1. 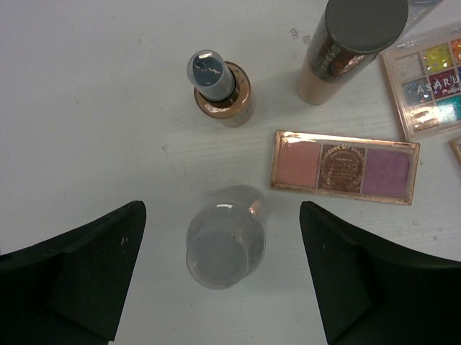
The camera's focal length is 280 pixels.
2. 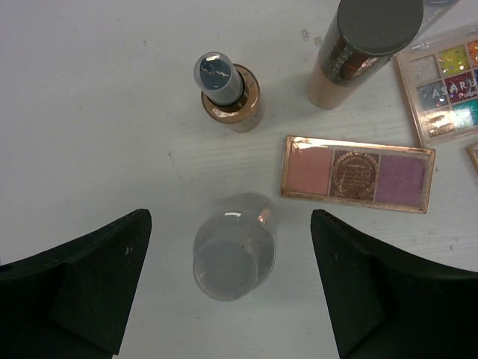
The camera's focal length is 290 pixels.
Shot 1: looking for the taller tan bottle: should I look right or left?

Right.

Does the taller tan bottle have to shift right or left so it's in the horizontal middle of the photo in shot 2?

Left.

